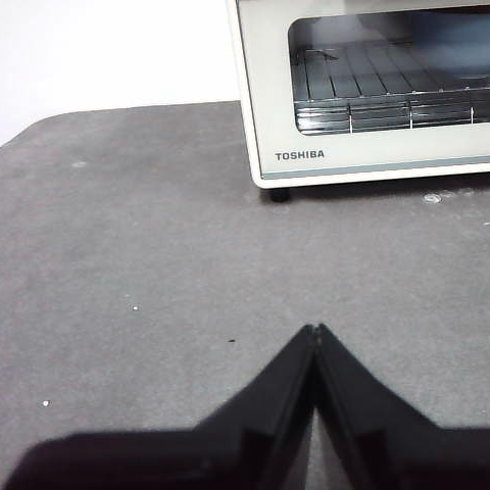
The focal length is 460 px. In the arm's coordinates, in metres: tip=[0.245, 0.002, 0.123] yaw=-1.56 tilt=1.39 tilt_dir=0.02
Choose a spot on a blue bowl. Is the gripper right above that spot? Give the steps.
Blue bowl: at (468, 45)
Spot straight below the gripper: below the image
Error right in the image ≈ 0.117 m
Error up in the image ≈ 0.291 m
Image right, in the arm's axes = (cos(yaw), sin(yaw)) = (cos(-1.56), sin(-1.56)) = (0.011, -1.000)
Image up, in the arm's axes = (-sin(yaw), cos(yaw)) = (1.000, 0.011)
Move = error right * image right + error up * image up = 0.117 * (0.011, -1.000) + 0.291 * (1.000, 0.011) = (0.292, -0.114) m
New position = tip + move = (0.245, 0.002) + (0.292, -0.114) = (0.537, -0.112) m
Distance to move = sqrt(0.292^2 + (-0.114)^2) = 0.313 m
Lined up (within 0.02 m)? 0.313 >= 0.02, so no
